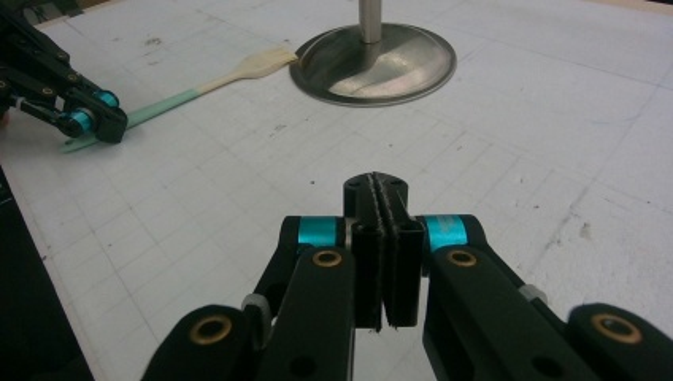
[request] What's the front-to-back distance from point (346, 278) to point (362, 181), relative to the camera? Measure in inches. A rough figure will do. Leave out the unit.
[reply] 2
[request] Is point (280, 78) less than 5.3 inches out from the lens? Return a boolean.
[reply] False
[request] How far apart, point to point, are point (38, 108) and point (280, 78)? Measure in inches. A rough figure will do. Leave out the unit.
[reply] 7
